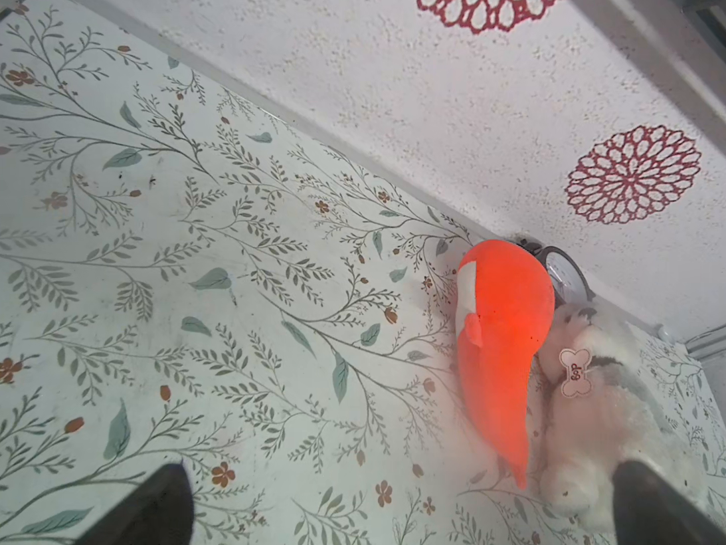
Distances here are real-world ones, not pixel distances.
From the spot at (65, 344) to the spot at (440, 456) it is 30 cm.
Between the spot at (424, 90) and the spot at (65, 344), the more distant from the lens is the spot at (424, 90).
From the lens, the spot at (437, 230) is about 55 cm away.
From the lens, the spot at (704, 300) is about 75 cm away.
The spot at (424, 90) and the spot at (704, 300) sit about 65 cm from each other.
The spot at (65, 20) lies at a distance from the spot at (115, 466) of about 36 cm.
